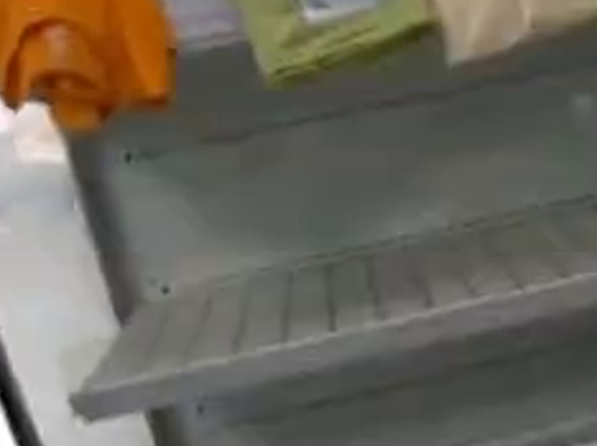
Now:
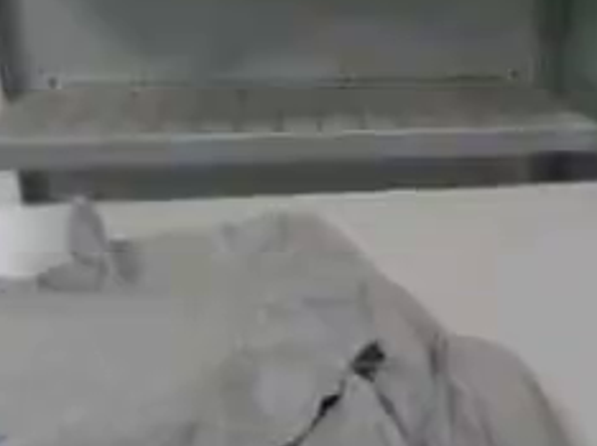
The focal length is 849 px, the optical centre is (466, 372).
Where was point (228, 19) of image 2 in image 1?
[340, 184]
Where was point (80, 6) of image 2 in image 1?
[184, 203]
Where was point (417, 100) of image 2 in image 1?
[568, 233]
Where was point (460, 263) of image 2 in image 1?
out of view
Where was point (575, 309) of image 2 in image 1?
out of view
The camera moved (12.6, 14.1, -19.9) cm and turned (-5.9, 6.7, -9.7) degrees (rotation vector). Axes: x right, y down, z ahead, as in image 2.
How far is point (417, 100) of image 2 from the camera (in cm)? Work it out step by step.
In image 1: (568, 233)
Lens distortion: small
Corrected for the turn = (568, 233) rotated by (5.9, -6.7, 9.7) degrees = (499, 155)
Parallax in x = 499 − 417 = 82 px
Pixels from centre = 499 − 466 = 33 px
Depth = (focal length × move right − pixels from centre × move ahead) / parallax = (849 × 12.6 − 33 × (-19.9)) / 82 = (10697.4 − (-656.7)) / 82 = 11354.1 / 82 = 138.5 cm
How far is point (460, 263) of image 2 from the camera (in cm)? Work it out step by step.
In image 1: out of view, so can't triangulate
Estimated depth ≈ 53.7 cm
